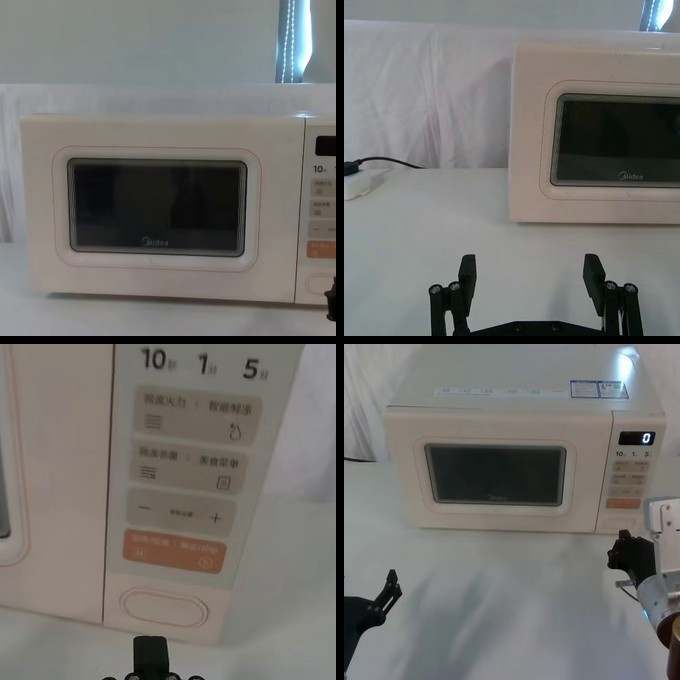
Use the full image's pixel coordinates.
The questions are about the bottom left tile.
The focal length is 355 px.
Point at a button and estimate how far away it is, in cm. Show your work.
Position in the image: (166, 608)
Endpoints: (119, 601), (206, 615)
Span in the image = sqrt((206 - 119)^2 + (615 - 601)^2) = 88 px
Physical span ≈ 5.8 cm
Distance = focal length * physical span / span in the image = 355 * 5.8 / 88 = 23.4 cm
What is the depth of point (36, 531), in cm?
21.7
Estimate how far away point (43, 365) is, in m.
0.16
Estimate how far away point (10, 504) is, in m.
0.21
